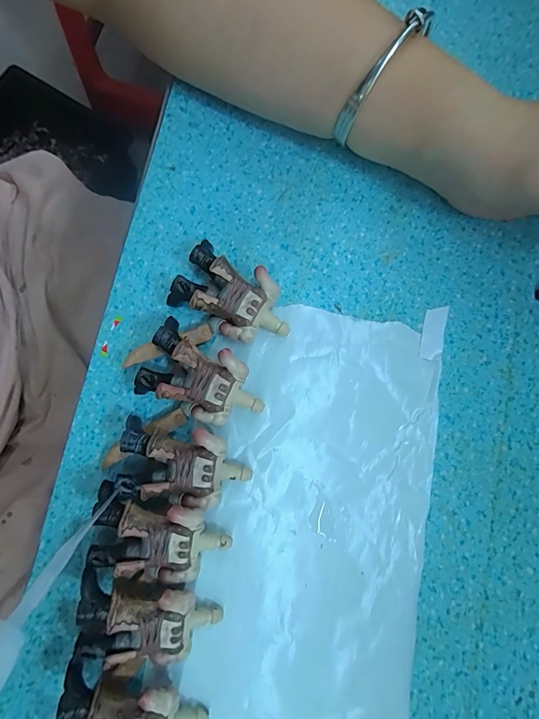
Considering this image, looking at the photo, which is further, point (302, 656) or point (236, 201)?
point (236, 201)

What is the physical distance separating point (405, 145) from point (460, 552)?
196 millimetres

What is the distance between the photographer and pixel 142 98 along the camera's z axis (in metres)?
0.81

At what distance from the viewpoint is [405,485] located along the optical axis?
19.1 centimetres

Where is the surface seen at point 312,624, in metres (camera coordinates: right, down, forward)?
(0.020, 0.122, 0.179)

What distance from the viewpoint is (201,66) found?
0.21 m

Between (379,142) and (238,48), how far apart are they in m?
0.09

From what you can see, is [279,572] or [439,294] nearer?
[279,572]

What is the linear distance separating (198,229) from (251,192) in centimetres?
3.6

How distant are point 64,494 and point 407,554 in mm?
168

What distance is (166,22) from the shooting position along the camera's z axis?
0.645ft

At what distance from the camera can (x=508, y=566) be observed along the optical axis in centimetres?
18.6

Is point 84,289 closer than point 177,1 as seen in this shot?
No

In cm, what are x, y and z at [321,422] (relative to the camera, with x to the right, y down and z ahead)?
(2.6, 3.2, 19.5)

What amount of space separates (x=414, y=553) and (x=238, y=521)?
86 mm

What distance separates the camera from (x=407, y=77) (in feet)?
0.55

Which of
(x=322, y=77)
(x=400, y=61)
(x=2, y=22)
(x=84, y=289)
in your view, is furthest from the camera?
(x=2, y=22)

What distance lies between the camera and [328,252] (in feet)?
0.69

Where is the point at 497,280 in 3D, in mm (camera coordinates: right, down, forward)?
(123, -43, 209)

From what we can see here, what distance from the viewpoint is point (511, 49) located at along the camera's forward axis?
0.772ft

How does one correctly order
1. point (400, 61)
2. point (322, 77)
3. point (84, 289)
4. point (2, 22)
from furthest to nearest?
1. point (2, 22)
2. point (84, 289)
3. point (322, 77)
4. point (400, 61)

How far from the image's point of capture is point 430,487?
192mm

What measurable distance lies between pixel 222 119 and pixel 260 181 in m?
0.04
